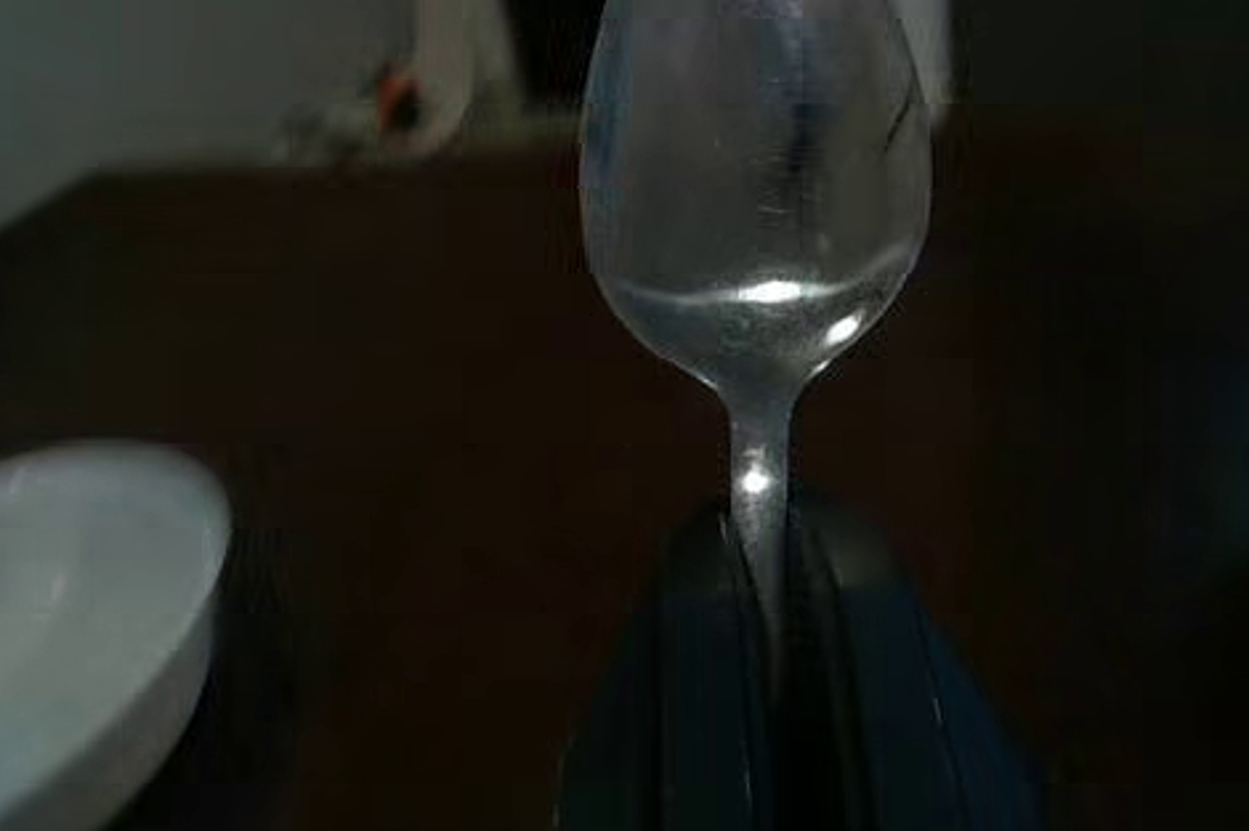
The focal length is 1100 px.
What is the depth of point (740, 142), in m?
0.120
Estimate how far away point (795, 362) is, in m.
0.124
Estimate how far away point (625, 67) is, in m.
0.129
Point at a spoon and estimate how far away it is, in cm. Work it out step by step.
Pixel: (753, 136)
Edges: (593, 273), (904, 273)
Size in the image = 904 − 593 = 311 px
Real size ≈ 3.7 cm
Depth = focal length × real size ÷ size in the image = 1100 × 3.7 ÷ 311 = 13.1 cm
